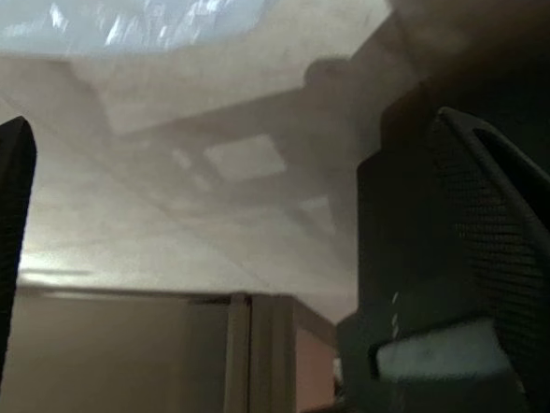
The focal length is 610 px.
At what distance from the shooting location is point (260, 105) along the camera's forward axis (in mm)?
476

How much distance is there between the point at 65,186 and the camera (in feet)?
1.96

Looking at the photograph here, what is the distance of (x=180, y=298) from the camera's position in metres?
0.92

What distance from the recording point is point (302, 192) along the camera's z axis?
594mm

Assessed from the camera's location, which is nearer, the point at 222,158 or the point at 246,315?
the point at 222,158

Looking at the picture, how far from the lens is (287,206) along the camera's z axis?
0.62 m

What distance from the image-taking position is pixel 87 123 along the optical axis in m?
0.50

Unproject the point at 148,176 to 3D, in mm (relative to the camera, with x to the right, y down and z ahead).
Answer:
(-122, -29, 576)

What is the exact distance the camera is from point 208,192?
1.971ft

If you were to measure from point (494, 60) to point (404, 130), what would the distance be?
0.314 feet

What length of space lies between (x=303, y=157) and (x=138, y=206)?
0.20m

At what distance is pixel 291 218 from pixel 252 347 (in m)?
0.32

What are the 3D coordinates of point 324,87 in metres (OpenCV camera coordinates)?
(0.035, -0.088, 0.455)

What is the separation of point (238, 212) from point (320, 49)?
0.26m

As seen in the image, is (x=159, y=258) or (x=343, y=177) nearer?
(x=343, y=177)

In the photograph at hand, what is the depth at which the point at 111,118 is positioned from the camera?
0.49 meters

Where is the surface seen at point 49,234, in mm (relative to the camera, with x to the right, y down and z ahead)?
(-275, 35, 716)

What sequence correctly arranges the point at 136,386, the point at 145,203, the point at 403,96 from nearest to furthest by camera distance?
the point at 403,96 < the point at 145,203 < the point at 136,386

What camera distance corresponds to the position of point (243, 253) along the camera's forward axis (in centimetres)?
74.6

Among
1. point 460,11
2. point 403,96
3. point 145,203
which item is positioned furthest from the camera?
point 145,203

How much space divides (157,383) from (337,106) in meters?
0.59

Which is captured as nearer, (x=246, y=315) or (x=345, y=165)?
(x=345, y=165)

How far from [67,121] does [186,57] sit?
0.440ft
